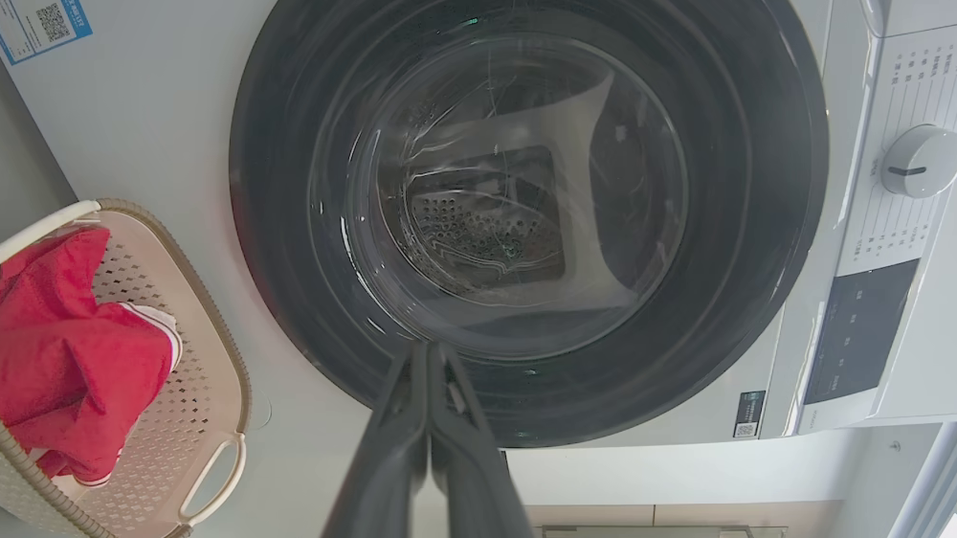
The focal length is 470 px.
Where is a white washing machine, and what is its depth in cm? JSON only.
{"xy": [149, 100], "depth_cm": 36.9}
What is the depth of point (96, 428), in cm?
35.6
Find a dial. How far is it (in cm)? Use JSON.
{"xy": [917, 163], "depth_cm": 31.8}
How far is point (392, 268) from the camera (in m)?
0.474
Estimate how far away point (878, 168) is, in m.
0.329
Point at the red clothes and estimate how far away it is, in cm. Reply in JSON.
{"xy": [69, 357], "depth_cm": 34.4}
